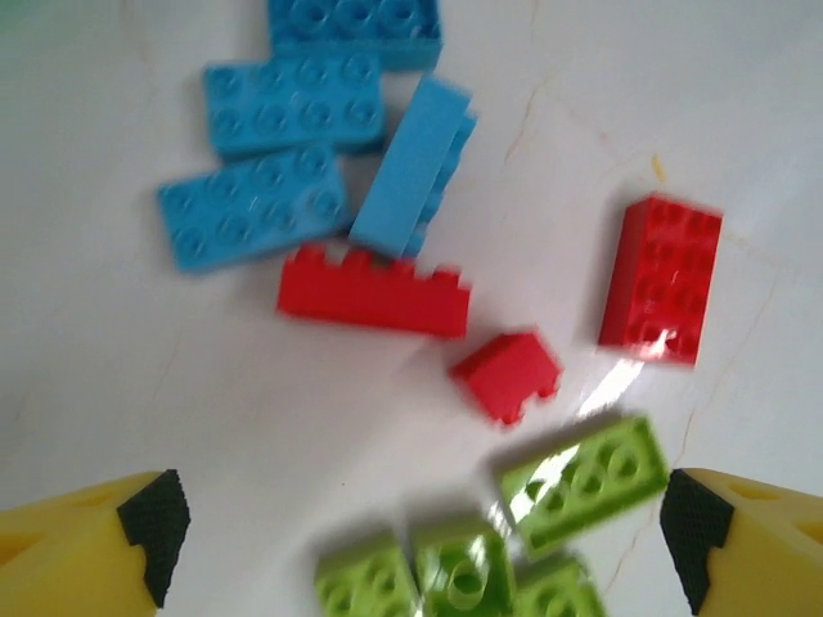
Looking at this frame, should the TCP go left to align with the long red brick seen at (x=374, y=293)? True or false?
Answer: True
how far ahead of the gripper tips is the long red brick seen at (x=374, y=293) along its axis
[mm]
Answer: The long red brick seen at (x=374, y=293) is 84mm ahead.
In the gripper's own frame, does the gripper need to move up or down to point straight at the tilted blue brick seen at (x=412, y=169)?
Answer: To aim directly at the tilted blue brick seen at (x=412, y=169), the end effector must shift, in its own frame, up.
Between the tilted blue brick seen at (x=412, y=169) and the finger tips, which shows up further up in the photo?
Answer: The tilted blue brick seen at (x=412, y=169) is further up in the photo.
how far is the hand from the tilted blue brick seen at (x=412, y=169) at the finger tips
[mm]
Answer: 115mm from the fingertips.
